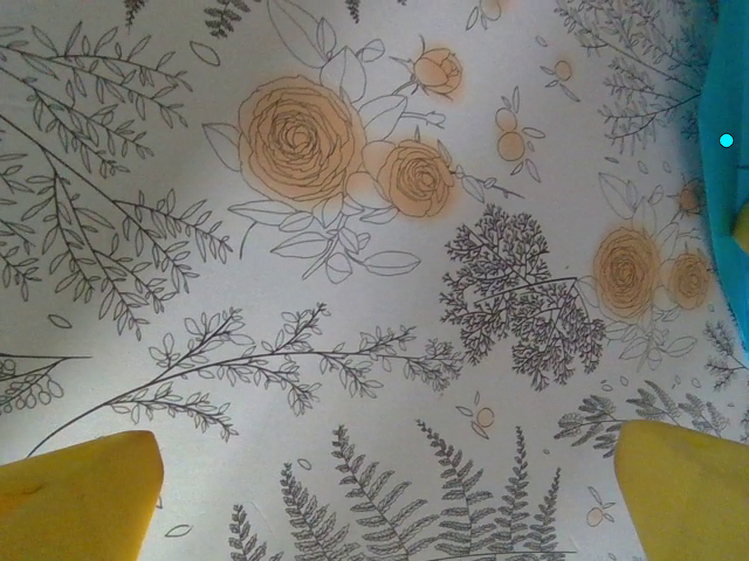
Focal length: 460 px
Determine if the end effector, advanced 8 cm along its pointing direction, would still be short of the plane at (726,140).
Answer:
yes
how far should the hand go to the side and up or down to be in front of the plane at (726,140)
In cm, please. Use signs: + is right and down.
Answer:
(15.6, -4.0)
